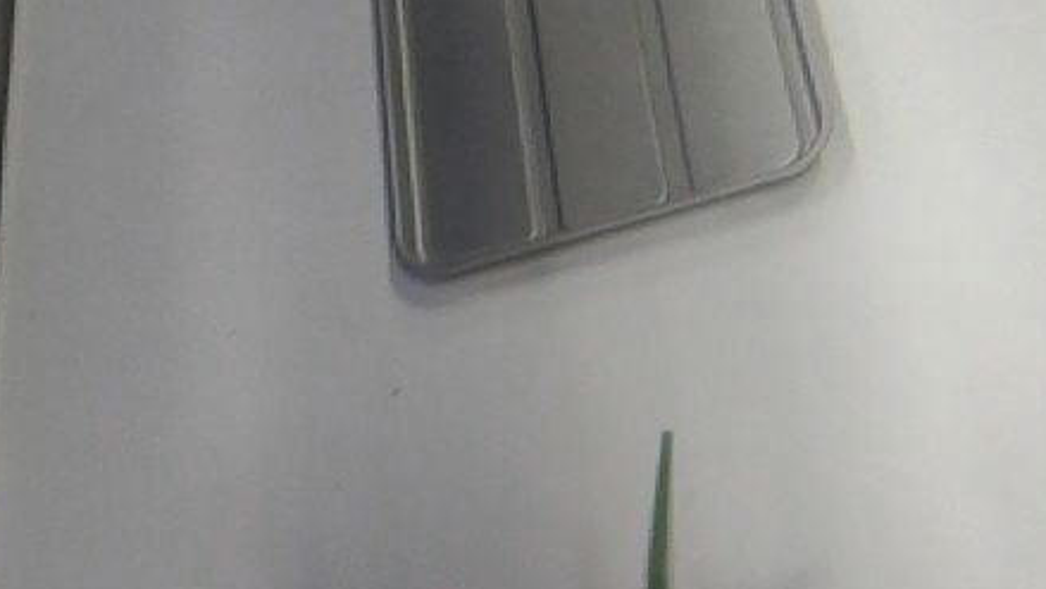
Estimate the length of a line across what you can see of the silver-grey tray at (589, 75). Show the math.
Physical span ≈ 15.1 cm
Opposite edges: (384, 99), (821, 65)
Apparent span = √((821 − 384)² + (99 − 65)²) = 438 px
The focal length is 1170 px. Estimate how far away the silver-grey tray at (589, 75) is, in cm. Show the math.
Depth = focal length × physical span ÷ apparent span = 1170 × 15.1 ÷ 438 = 40.3 cm
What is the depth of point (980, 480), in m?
0.32
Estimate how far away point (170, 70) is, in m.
0.45
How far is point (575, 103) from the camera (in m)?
0.40
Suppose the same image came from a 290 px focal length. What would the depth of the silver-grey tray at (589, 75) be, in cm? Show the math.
Depth = focal length × physical span ÷ apparent span = 290 × 15.1 ÷ 438 = 10.0 cm
